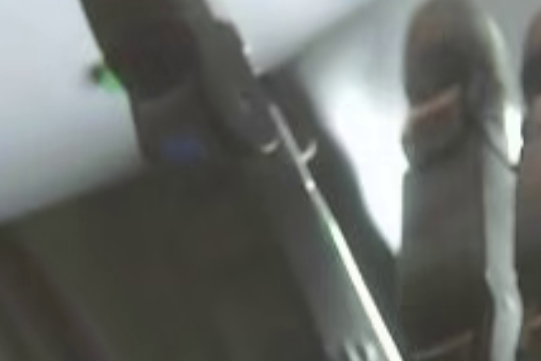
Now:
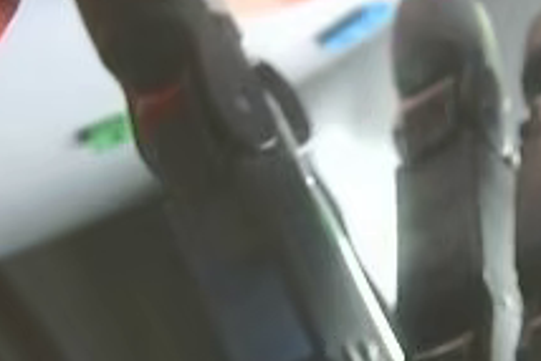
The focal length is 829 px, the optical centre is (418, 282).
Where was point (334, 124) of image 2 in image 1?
[349, 84]
